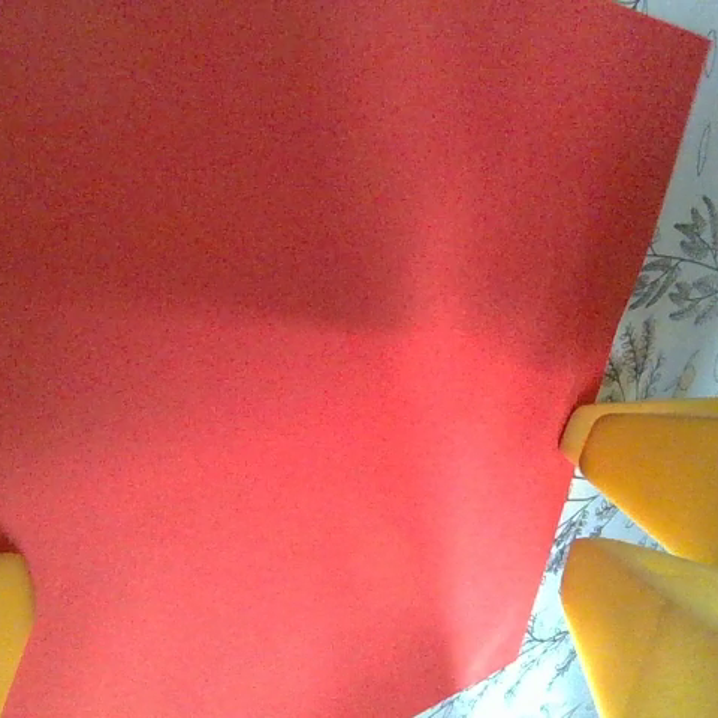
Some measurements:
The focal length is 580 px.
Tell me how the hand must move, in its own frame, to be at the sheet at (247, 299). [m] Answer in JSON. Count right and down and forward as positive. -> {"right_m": -0.008, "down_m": -0.038, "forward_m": 0.025}
